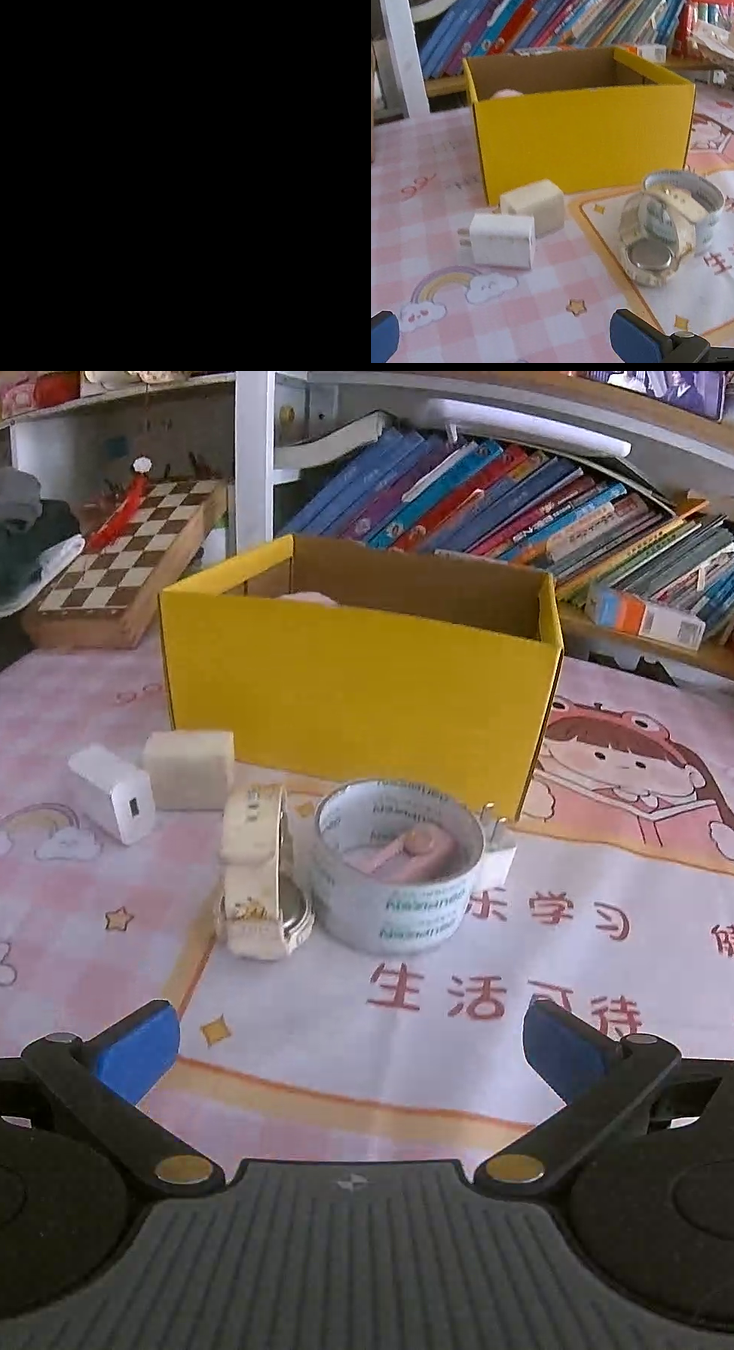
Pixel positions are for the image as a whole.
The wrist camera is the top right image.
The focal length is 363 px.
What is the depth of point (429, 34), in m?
0.63
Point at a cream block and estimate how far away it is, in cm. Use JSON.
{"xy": [534, 205], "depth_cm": 31.8}
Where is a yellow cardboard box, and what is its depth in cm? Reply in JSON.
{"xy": [582, 135], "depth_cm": 34.5}
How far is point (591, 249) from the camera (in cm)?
32.1
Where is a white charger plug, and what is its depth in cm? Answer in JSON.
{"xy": [501, 240], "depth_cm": 28.9}
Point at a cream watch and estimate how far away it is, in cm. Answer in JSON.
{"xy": [652, 253], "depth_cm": 26.4}
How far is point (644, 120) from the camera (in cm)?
34.3
